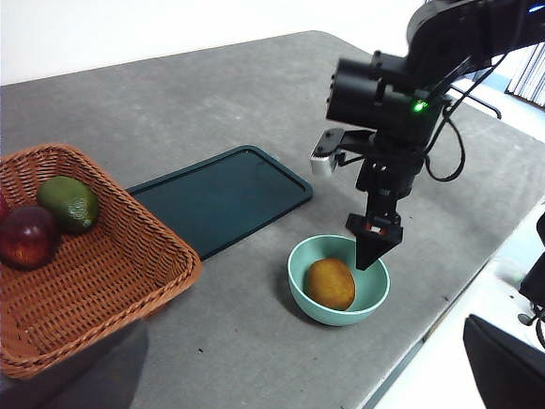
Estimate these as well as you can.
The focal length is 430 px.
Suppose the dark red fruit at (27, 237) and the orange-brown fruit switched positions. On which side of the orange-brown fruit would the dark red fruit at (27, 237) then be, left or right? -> right
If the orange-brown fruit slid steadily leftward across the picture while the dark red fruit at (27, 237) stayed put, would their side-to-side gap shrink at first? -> yes
